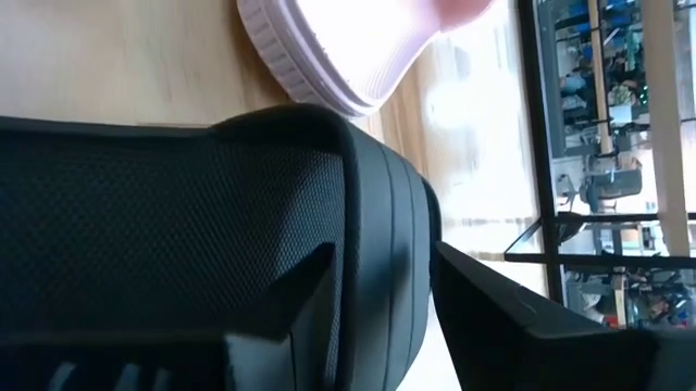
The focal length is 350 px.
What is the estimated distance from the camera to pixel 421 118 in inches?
9.54

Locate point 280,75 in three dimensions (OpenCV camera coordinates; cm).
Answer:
(-2.5, -4.1, 11.9)

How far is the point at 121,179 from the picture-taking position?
0.279 ft

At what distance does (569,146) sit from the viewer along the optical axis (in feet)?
9.886

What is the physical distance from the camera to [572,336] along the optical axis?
0.164 feet

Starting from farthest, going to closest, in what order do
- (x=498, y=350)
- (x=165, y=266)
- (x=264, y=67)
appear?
(x=264, y=67) > (x=165, y=266) > (x=498, y=350)

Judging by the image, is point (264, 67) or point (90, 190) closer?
point (90, 190)

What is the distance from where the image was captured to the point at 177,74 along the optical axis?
0.363 ft

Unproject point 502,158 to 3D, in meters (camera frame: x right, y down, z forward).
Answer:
(0.165, -0.043, 0.394)

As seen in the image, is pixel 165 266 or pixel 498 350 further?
pixel 165 266

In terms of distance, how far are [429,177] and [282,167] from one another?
0.502ft

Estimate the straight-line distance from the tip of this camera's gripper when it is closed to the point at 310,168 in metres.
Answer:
0.038

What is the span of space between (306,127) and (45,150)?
6.4cm

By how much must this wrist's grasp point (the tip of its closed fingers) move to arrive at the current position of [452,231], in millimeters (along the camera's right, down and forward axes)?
(64, 9, 161)

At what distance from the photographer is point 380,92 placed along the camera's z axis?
0.152 m

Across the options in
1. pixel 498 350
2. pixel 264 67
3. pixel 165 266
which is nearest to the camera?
pixel 498 350

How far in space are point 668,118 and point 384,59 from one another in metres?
0.325

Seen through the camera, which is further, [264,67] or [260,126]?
[264,67]

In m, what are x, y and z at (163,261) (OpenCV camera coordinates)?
(-0.048, 0.016, 0.088)

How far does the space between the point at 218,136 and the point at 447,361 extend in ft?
0.731

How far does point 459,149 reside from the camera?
29.5cm

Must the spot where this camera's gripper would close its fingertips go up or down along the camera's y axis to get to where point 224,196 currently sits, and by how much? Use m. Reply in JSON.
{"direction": "up", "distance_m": 0.019}

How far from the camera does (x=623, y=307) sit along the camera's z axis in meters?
3.082

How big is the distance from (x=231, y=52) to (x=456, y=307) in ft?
0.370

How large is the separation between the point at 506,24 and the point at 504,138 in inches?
6.59

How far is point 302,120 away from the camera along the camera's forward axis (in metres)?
0.108

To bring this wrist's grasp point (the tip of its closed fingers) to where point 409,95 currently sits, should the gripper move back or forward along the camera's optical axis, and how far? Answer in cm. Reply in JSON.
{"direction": "forward", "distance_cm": 12.3}
